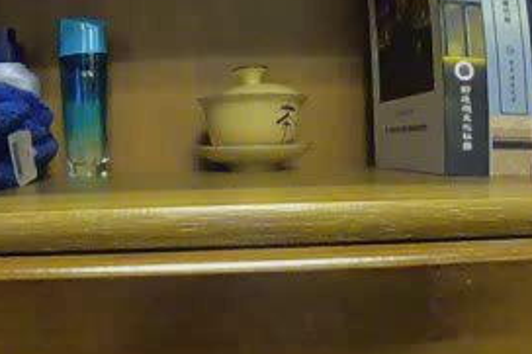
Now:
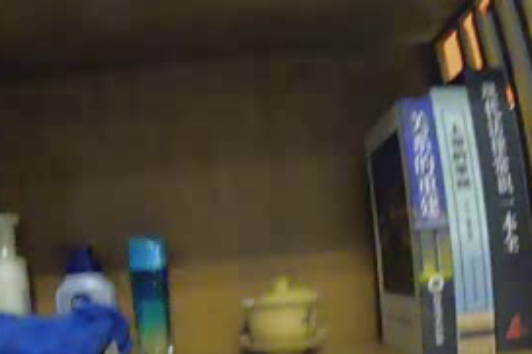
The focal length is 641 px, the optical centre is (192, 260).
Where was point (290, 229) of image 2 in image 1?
[264, 31]
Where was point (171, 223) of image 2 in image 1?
[117, 19]
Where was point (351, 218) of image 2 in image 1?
[340, 21]
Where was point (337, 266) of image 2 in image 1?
[321, 75]
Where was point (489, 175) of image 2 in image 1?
out of view
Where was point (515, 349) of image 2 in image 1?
out of view
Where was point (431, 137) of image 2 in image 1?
out of view
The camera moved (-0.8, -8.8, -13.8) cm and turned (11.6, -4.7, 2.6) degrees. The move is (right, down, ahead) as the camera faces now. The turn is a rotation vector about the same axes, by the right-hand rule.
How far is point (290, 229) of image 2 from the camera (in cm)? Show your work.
Same point in image 1: (264, 31)
Lens distortion: too large to triangulate
Estimated depth: about 71.2 cm
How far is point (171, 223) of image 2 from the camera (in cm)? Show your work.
Same point in image 1: (117, 19)
Lens distortion: too large to triangulate
Estimated depth: about 72.6 cm
